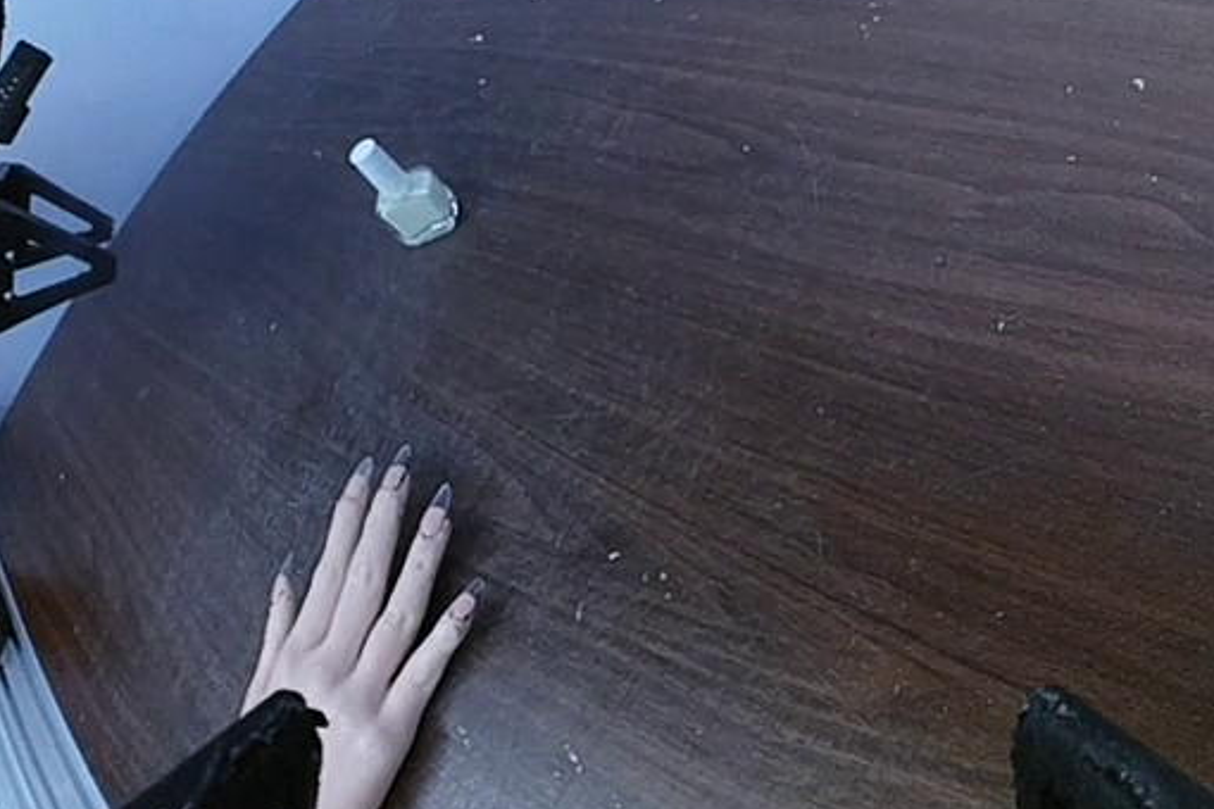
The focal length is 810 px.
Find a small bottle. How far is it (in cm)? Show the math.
Position in the image: (415, 205)
Opposite edges: (377, 211), (427, 166)
Apparent size = √((427 - 377)² + (211 - 166)²) = 67 px
Physical size ≈ 3.5 cm
Depth = focal length × physical size / apparent size = 810 × 3.5 / 67 = 42.3 cm
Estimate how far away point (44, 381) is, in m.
0.578
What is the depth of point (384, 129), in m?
0.512
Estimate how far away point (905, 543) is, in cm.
24.7
